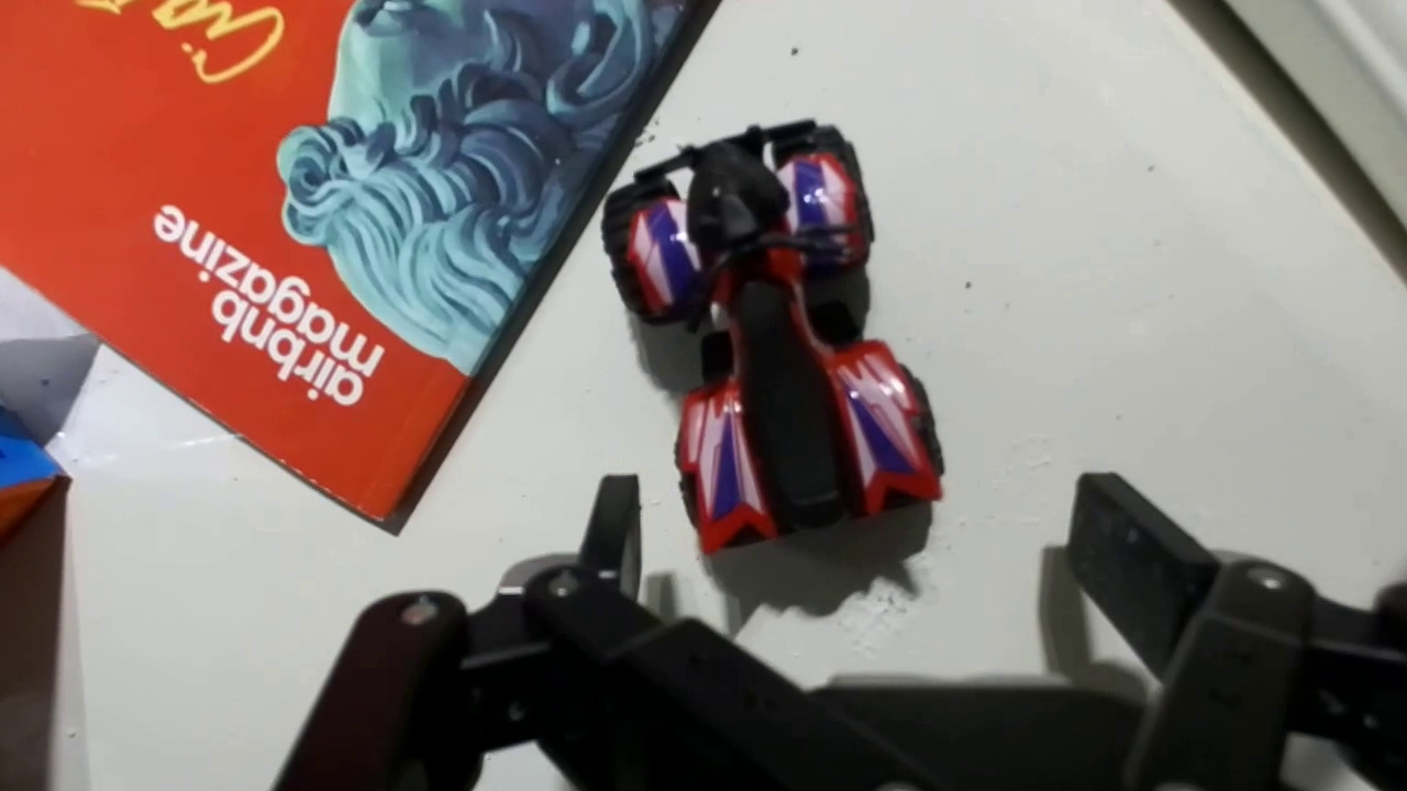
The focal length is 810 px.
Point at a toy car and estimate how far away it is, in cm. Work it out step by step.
Location: (808, 452)
Edge pixels: (713, 143), (826, 524)
Span in the image = √((826 - 713)² + (524 - 143)²) = 397 px
Actual span ≈ 7.3 cm
Depth = focal length × actual span / span in the image = 810 × 7.3 / 397 = 14.9 cm
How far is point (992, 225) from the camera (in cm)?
18.0
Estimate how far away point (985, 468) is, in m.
0.185
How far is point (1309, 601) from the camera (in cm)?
11.1
